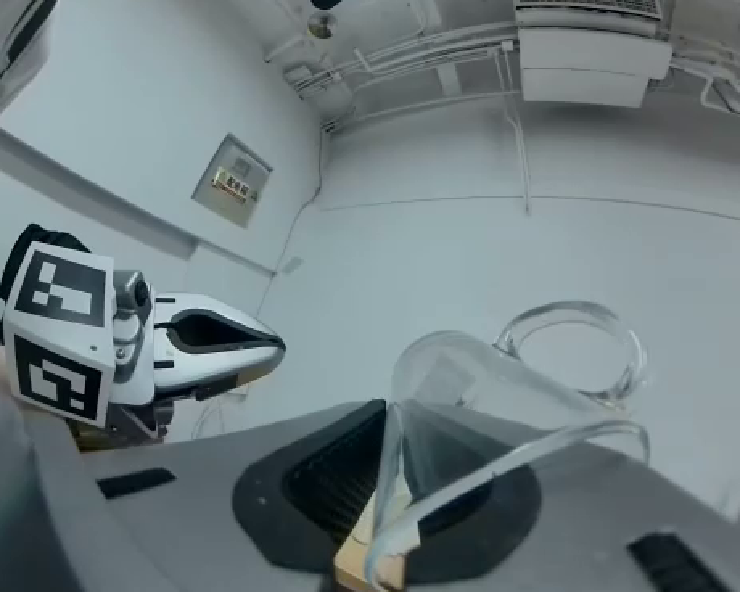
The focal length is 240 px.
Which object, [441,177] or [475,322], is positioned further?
[441,177]

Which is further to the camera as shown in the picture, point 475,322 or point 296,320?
point 296,320

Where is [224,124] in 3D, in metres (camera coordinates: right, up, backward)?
(-1.055, 1.196, -1.368)

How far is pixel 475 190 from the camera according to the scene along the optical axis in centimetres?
141.3

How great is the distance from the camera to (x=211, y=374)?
0.140m

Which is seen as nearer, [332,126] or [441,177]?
[441,177]

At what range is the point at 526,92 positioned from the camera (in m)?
1.109

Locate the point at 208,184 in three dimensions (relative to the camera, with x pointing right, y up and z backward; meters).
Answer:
(-1.105, 0.741, -1.398)

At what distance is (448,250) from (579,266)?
754mm

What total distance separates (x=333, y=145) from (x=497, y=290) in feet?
7.048

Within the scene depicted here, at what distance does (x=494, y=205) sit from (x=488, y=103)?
1052 mm

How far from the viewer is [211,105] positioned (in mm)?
1247

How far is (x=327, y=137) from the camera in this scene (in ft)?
7.131

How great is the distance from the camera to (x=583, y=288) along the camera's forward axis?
3.217 feet

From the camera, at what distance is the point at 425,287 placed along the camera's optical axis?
142.0 centimetres

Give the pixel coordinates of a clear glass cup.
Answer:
(513, 388)

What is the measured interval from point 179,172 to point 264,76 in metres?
1.104

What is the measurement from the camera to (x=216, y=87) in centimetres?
122.7
